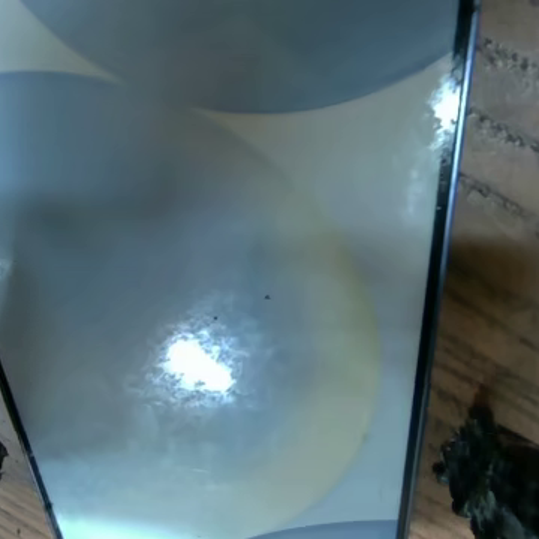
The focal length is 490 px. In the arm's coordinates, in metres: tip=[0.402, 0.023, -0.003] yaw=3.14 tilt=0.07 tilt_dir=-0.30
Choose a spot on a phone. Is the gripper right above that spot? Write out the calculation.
Phone: at (189, 151)
Spot straight below the gripper: (230, 440)
Error right in the image ~ -0.007 m
Error up in the image ~ 0.056 m
Image right, in the arm's axes = (cos(yaw), sin(yaw)) = (cos(3.14), sin(3.14)) = (-1.000, 0.002)
Image up, in the arm's axes = (-sin(yaw), cos(yaw)) = (-0.002, -1.000)
Move = error right * image right + error up * image up = -0.007 * (-1.000, 0.002) + 0.056 * (-0.002, -1.000) = (0.007, -0.056) m
Target = tip + move = (0.402, 0.023) + (0.007, -0.056) = (0.409, -0.033) m
Distance to move = sqrt(0.007**2 + (-0.056)**2) = 0.056 m
Lined up (within 0.02 m)? 0.056 >= 0.02, so no
